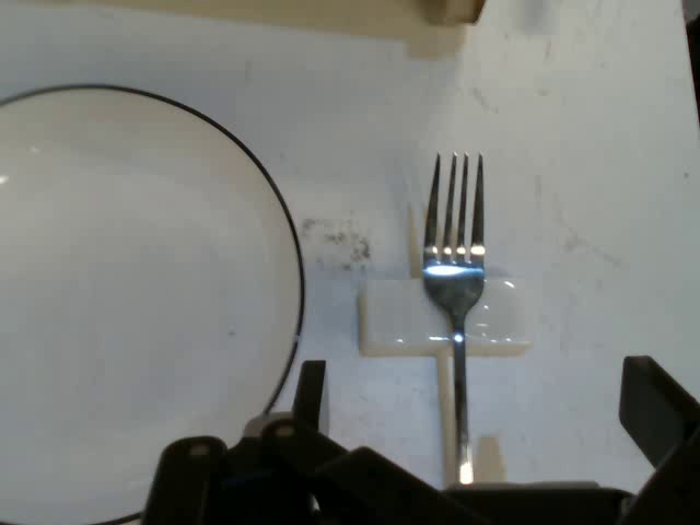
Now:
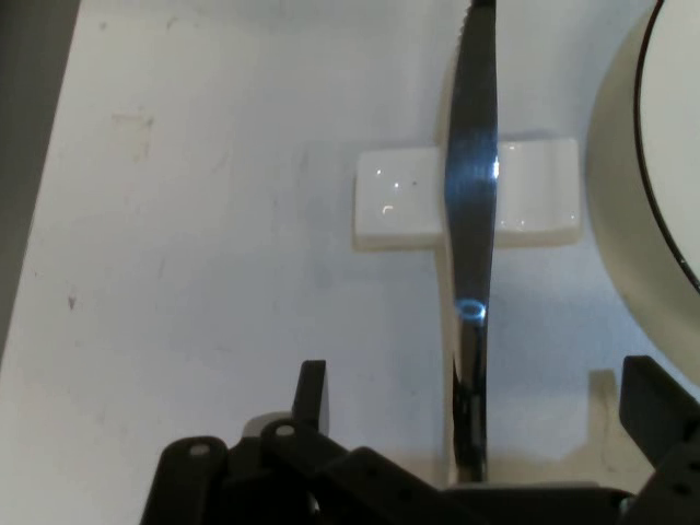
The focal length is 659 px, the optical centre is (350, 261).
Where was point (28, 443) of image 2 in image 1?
out of view
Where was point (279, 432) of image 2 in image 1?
on the gripper
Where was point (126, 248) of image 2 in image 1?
out of view
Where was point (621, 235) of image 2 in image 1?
out of view
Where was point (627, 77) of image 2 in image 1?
out of view
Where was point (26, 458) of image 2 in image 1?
out of view
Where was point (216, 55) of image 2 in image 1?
out of view
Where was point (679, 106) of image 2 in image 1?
out of view
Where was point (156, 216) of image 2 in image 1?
out of view
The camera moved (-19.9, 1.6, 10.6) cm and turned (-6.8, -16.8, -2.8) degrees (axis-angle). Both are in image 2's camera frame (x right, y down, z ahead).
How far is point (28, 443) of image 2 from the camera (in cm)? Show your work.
Match in image 1: out of view, so can't triangulate
Depth ≈ 25.6 cm
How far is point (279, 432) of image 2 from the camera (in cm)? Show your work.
Match in image 1: it moves with the camera, so can't triangulate
Depth ≈ 12.7 cm
